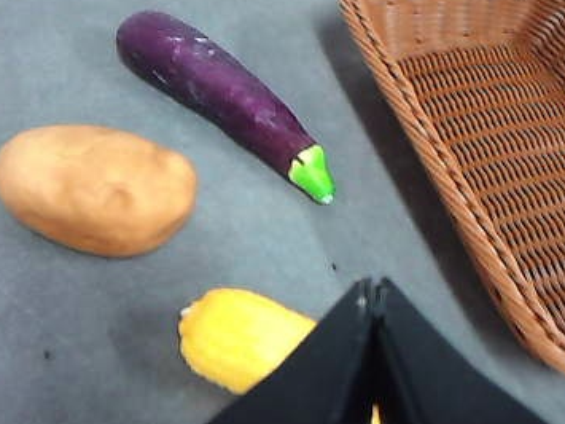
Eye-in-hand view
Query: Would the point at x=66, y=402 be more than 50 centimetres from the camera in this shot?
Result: no
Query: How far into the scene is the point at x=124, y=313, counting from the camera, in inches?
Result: 14.7 inches, roughly.
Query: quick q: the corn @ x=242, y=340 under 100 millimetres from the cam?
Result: no
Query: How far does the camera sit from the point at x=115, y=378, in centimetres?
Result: 35.4 centimetres from the camera.
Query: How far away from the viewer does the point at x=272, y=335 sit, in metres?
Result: I'd estimate 0.329 metres.
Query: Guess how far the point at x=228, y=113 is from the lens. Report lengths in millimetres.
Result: 430 millimetres from the camera.
